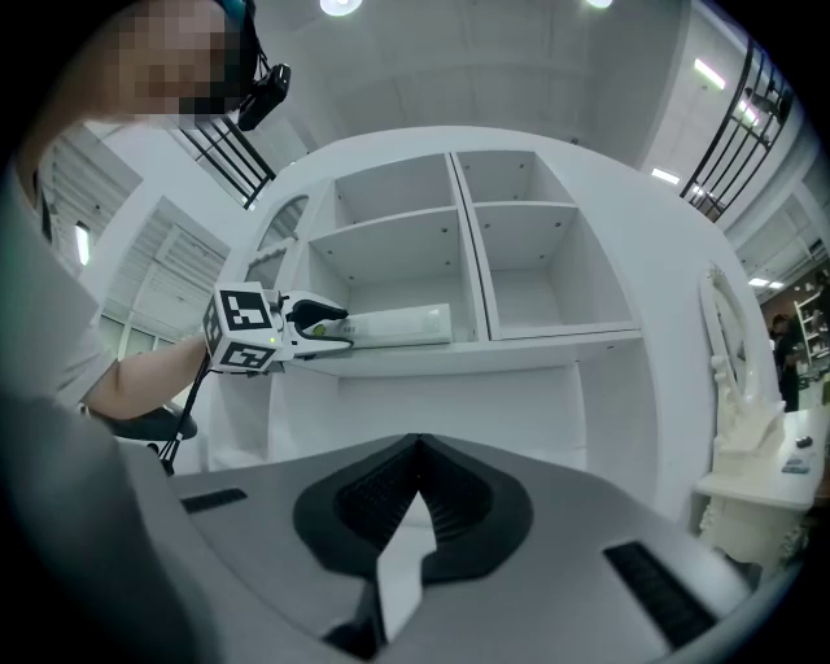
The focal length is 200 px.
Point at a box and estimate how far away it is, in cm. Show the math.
Location: (405, 322)
Edges: (379, 311), (383, 346)
Apparent size = sqrt((383 - 379)^2 + (346 - 311)^2) = 35 px
Real size: about 5.7 cm
Depth = focal length * real size / apparent size = 200 * 5.7 / 35 = 32.6 cm
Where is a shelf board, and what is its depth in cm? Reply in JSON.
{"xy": [546, 346], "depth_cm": 26.5}
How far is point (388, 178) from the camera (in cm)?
56.5
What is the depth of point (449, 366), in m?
0.401
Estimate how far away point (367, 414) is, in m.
0.516
